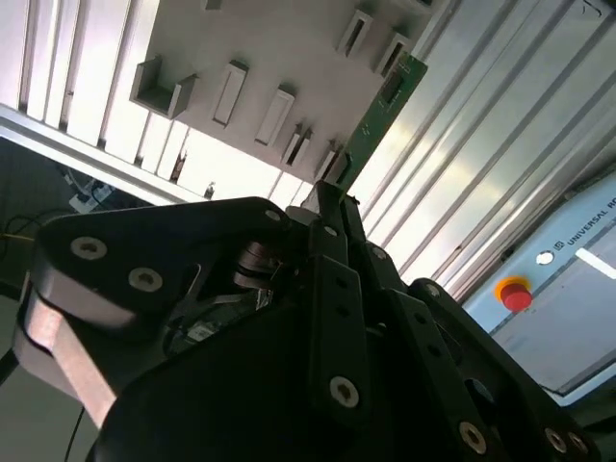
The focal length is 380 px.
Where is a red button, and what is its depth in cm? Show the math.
Pixel: (516, 298)
Edges: (505, 286), (526, 307)
Apparent span = sqrt((526 - 505)^2 + (307 - 286)^2) = 30 px
Actual span ≈ 3.1 cm
Depth = focal length * actual span / apparent span = 380 * 3.1 / 30 = 39.3 cm
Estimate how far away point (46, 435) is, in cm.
138.8
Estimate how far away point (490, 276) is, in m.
0.42
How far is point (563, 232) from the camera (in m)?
0.38
